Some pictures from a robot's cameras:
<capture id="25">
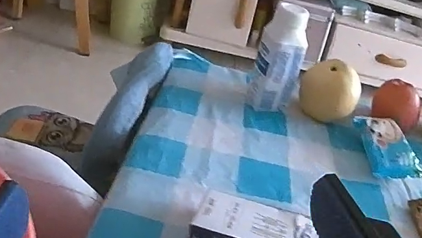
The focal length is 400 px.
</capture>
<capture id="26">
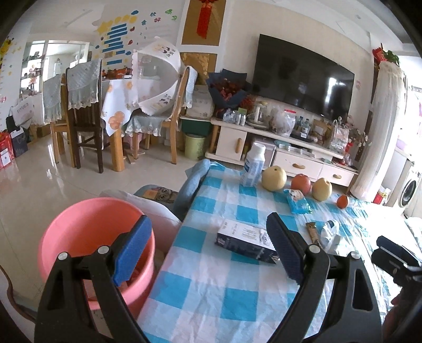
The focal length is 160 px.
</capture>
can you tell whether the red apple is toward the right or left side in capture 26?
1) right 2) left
1
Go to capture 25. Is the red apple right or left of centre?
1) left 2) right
2
